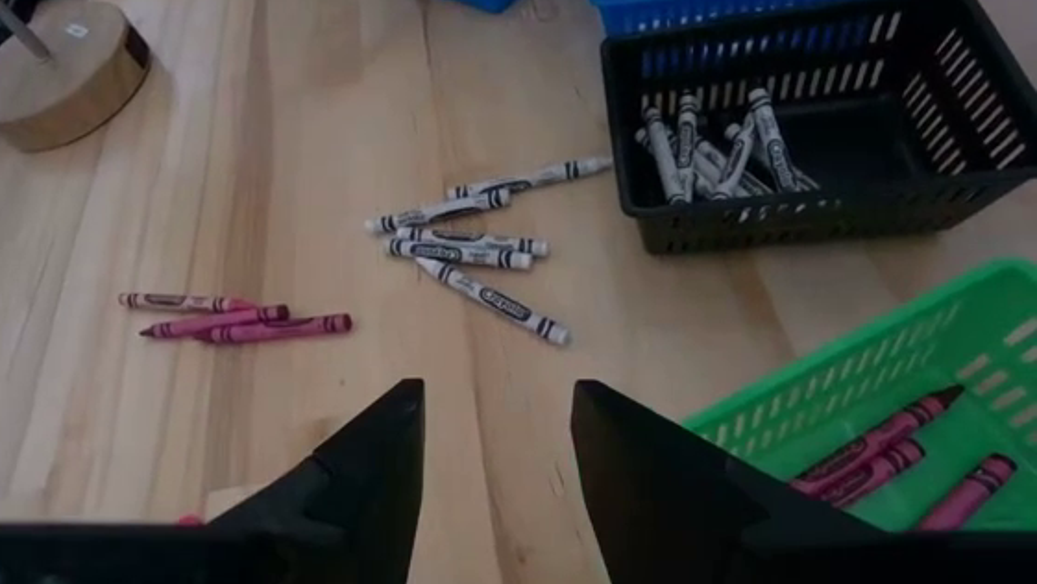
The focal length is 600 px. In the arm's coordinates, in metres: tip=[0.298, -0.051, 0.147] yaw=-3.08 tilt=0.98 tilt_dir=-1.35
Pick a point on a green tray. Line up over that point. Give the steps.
Green tray: pixel (886, 392)
Where the gripper would land: (568, 574)
Gap right in the picture: about 0.131 m
Gap up in the picture: about 0.057 m
Picture right, in the arm's axes = (cos(yaw), sin(yaw)) = (cos(-3.08), sin(-3.08)) = (-0.998, -0.062)
Picture up, in the arm's axes = (-sin(yaw), cos(yaw)) = (0.062, -0.998)
Move = gap right * picture right + gap up * picture up = 0.131 * (-0.998, -0.062) + 0.057 * (0.062, -0.998) = (-0.127, -0.065) m
Goal = tip + move = (0.298, -0.051) + (-0.127, -0.065) = (0.171, -0.116) m
Distance to move = sqrt((-0.127)^2 + (-0.065)^2) = 0.143 m
Lined up before moving (within 0.02 m)? 0.143 >= 0.02, so no
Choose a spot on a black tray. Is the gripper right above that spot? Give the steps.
Black tray: pixel (816, 204)
Where the gripper would land: (568, 574)
Gap right in the picture: about 0.116 m
Gap up in the picture: about 0.121 m
Picture right, in the arm's axes = (cos(yaw), sin(yaw)) = (cos(-3.08), sin(-3.08)) = (-0.998, -0.062)
Picture up, in the arm's axes = (-sin(yaw), cos(yaw)) = (0.062, -0.998)
Move = gap right * picture right + gap up * picture up = 0.116 * (-0.998, -0.062) + 0.121 * (0.062, -0.998) = (-0.108, -0.128) m
Goal = tip + move = (0.298, -0.051) + (-0.108, -0.128) = (0.190, -0.179) m
Distance to move = sqrt((-0.108)^2 + (-0.128)^2) = 0.167 m
Lined up (within 0.02 m)? 0.167 >= 0.02, so no
